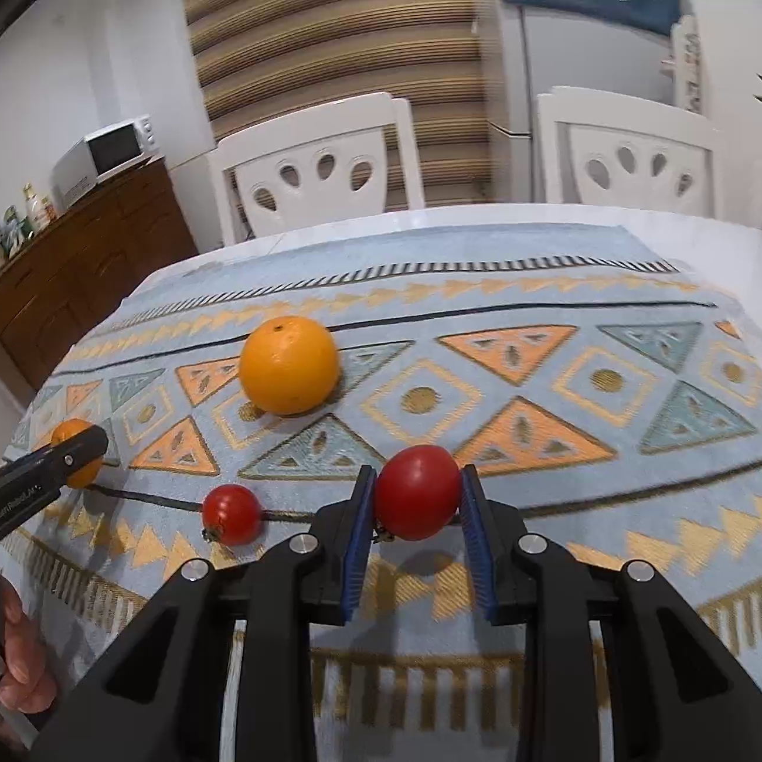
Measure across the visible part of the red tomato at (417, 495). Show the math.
True span: about 3.1 cm
Edge pixels: (417, 445), (417, 539)
Apparent span = 539 - 445 = 94 px
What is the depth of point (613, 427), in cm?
15.8
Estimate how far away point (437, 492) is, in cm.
10.8
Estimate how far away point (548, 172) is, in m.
0.449
